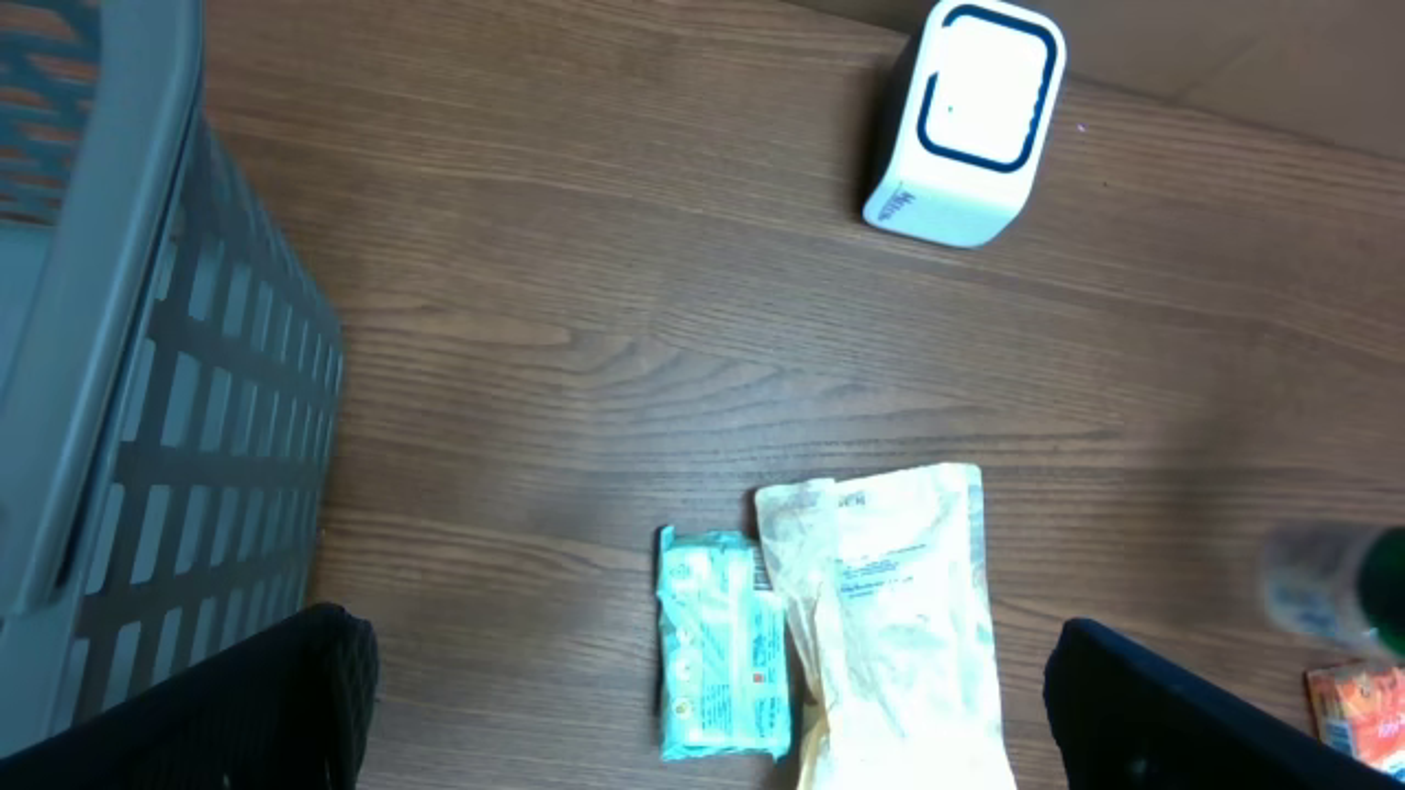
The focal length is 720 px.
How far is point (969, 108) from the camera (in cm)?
41.5
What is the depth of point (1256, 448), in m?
0.500
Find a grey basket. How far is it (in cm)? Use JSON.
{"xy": [172, 332], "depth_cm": 18.3}
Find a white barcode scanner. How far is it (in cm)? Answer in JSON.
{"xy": [978, 73], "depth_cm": 41.4}
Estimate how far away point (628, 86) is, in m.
0.460
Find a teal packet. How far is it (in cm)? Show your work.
Position in the image: (725, 714)
Edges: (661, 644), (781, 641)
Apparent size = sqrt((781 - 661)^2 + (644 - 641)^2) = 120 px
Physical size: about 6.7 cm
Depth = focal length * physical size / apparent size = 720 * 6.7 / 120 = 40.2 cm
